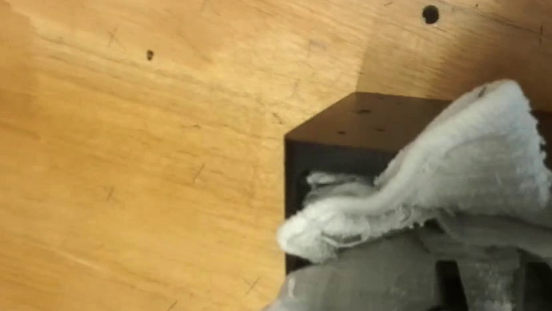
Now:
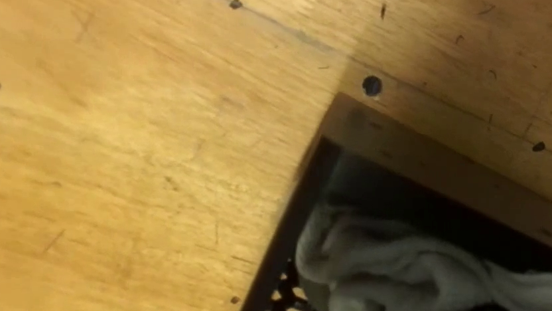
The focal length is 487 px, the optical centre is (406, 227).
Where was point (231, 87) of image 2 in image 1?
[316, 31]
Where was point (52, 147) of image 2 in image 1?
[192, 97]
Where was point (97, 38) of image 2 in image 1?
[215, 5]
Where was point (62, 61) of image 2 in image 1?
[193, 27]
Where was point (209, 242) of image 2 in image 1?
hidden
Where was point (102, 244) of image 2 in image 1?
[232, 173]
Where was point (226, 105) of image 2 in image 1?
[313, 48]
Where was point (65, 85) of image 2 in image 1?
[196, 46]
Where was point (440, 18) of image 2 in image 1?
out of view
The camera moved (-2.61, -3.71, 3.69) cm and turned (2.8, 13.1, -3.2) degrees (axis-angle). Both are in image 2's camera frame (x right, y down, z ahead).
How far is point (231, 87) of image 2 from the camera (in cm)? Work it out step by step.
Same point in image 1: (316, 31)
Lens distortion: small
Corrected for the turn = (316, 31) rotated by (-2.8, -13.1, 3.2) degrees = (208, 38)
Parallax in y = 38 - 87 = -49 px
Pixels from centre = 38 - 227 = -189 px
Depth = (focal length × move down - pixels from centre × move ahead) / parallax = (487 × (-3.71) - (-189) × 3.69) / (-49) = (-1806.77 - (-697.41)) / (-49) = -1109.36 / (-49) = 22.6 cm
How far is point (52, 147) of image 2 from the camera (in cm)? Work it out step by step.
Same point in image 1: (192, 97)
Lens distortion: small
Corrected for the turn = (192, 97) rotated by (-2.8, -13.1, 3.2) degrees = (54, 89)
Parallax in y = 89 - 147 = -58 px
Pixels from centre = 89 - 227 = -138 px
Depth = (focal length × move down - pixels from centre × move ahead) / parallax = (487 × (-3.71) - (-138) × 3.69) / (-58) = (-1806.77 - (-509.22)) / (-58) = -1297.55 / (-58) = 22.4 cm
